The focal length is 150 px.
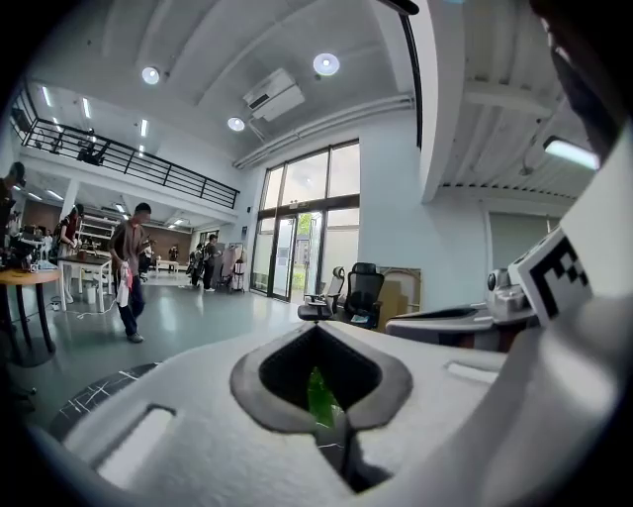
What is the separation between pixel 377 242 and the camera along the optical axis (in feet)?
8.976

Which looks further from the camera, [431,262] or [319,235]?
[319,235]

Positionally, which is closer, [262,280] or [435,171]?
[435,171]

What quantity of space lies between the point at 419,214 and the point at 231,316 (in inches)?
158.97

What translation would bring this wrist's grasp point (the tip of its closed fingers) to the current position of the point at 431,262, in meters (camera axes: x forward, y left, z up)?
(2.130, -2.023, -0.153)

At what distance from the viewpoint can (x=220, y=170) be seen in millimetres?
4545

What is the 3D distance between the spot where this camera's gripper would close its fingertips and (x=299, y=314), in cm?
216.0

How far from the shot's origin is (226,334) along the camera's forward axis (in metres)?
1.864

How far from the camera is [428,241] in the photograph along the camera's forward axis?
230.2 cm

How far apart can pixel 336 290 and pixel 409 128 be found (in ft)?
12.822

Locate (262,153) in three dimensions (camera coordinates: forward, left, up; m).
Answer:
(4.441, 1.818, 3.327)

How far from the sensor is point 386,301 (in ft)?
8.046

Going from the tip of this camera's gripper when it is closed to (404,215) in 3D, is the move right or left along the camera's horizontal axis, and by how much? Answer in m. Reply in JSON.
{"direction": "right", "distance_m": 1.651}

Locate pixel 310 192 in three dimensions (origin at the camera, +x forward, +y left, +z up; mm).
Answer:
(4083, 163, 1665)

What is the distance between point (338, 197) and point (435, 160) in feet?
7.593

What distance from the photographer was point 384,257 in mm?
2644

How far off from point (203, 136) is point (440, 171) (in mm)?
6409

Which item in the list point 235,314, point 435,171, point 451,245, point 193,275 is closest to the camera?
point 435,171

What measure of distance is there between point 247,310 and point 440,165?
4.326 meters

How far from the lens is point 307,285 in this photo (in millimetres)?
3836

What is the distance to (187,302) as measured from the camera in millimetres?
2616

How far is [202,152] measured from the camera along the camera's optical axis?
151.24 inches

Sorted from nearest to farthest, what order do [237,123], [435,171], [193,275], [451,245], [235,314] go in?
[435,171] → [451,245] → [235,314] → [237,123] → [193,275]

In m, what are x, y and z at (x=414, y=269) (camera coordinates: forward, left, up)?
(2.364, -1.756, -0.331)

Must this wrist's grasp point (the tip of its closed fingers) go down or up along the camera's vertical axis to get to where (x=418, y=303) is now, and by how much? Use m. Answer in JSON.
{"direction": "down", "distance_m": 0.863}

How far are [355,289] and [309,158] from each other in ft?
13.750

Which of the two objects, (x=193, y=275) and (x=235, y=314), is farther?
(x=193, y=275)
